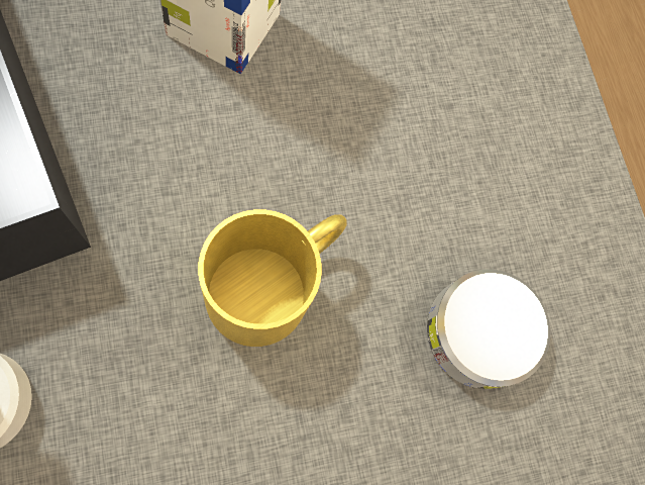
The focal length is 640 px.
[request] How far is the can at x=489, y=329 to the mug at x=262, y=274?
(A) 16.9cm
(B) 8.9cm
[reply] (A)
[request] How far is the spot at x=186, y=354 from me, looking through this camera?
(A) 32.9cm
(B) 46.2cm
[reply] (B)
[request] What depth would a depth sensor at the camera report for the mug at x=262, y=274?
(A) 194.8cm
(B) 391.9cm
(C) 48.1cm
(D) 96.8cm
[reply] (C)
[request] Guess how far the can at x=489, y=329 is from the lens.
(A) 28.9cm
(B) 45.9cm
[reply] (B)
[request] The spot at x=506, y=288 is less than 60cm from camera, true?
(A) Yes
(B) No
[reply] (A)
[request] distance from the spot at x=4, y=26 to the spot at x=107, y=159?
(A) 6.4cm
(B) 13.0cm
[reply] (B)
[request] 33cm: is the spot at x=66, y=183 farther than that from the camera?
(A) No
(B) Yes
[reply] (B)
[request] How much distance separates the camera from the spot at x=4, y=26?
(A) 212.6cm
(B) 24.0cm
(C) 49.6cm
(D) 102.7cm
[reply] (C)
